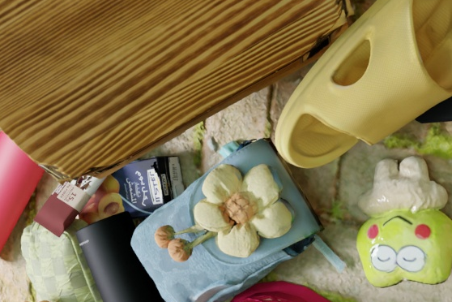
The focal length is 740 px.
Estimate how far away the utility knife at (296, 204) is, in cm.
73.3
